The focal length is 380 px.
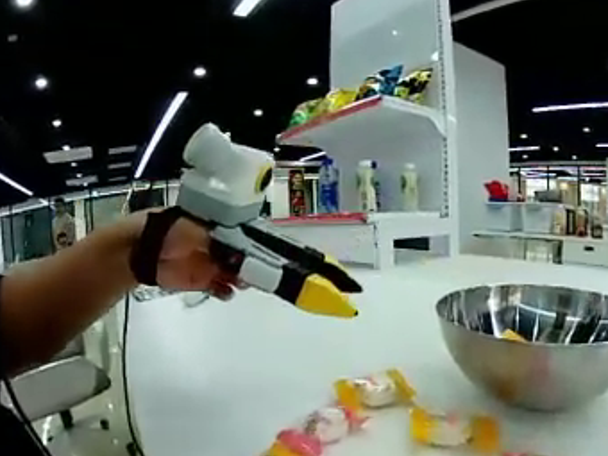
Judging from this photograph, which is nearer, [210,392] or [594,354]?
[594,354]

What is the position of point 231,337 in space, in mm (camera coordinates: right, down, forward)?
(-119, 166, 575)

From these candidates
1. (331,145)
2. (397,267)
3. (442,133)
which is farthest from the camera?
(331,145)

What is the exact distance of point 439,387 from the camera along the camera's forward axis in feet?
1.087

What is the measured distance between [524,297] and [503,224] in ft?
8.698

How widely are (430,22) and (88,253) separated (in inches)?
55.98

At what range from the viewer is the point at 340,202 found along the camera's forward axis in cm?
142.6

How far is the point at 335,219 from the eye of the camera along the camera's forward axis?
1209 mm

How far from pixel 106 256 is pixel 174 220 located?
0.280 feet

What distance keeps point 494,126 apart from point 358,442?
367.4cm

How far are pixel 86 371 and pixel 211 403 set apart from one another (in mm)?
1376

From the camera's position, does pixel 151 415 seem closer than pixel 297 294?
No

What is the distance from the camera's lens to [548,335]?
302mm

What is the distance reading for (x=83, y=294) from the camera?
0.331m

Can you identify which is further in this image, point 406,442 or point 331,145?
point 331,145

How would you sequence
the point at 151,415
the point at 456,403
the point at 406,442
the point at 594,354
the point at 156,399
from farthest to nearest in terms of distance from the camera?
the point at 156,399, the point at 151,415, the point at 456,403, the point at 406,442, the point at 594,354

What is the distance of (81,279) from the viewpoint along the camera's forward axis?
0.327 metres

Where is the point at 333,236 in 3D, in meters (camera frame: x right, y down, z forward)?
(0.100, 0.030, 1.279)

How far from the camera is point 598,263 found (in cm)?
184.3

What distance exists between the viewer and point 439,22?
1.241 meters

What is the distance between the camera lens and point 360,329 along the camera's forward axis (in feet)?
1.804

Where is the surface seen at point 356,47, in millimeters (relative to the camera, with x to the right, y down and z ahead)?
(198, -873, 1656)

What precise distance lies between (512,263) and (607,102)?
4607mm
